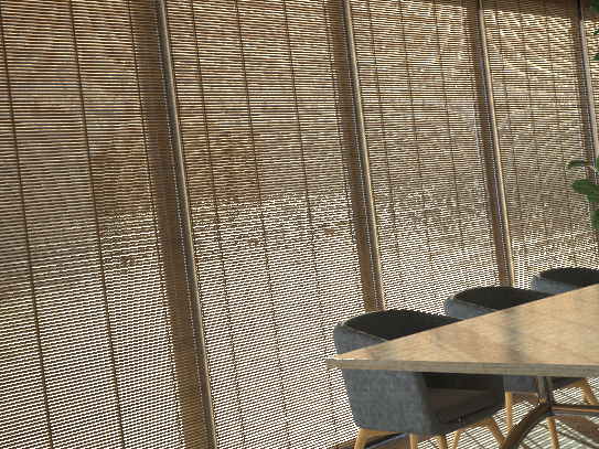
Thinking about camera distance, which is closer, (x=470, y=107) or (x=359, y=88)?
(x=359, y=88)

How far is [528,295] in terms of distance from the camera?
5.72m

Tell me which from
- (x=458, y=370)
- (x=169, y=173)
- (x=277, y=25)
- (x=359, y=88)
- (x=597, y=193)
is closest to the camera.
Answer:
(x=458, y=370)

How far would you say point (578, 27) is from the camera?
27.0 ft

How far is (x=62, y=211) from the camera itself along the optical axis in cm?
476

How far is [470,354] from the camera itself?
3.45 metres

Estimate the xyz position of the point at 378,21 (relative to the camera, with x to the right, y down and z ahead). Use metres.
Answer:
(0.53, -1.35, 6.45)

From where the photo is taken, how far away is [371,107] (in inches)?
249

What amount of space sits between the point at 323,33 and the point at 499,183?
2.01 meters

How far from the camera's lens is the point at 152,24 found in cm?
521

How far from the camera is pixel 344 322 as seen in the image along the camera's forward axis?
194 inches

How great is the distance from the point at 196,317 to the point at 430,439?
5.93 ft

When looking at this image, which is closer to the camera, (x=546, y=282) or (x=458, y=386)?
(x=458, y=386)

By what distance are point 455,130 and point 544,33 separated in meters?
1.54

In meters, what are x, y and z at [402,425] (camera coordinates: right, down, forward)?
(0.48, 0.94, 4.58)

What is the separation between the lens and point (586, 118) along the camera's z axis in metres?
8.20

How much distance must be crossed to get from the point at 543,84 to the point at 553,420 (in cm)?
350

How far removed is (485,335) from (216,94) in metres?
2.32

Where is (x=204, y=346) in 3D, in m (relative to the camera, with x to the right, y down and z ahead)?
(-0.51, 0.66, 5.28)

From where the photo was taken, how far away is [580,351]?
10.6 ft

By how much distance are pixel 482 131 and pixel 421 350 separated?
3755 millimetres

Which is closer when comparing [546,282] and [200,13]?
[200,13]

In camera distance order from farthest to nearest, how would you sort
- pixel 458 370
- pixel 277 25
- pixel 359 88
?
pixel 359 88 → pixel 277 25 → pixel 458 370
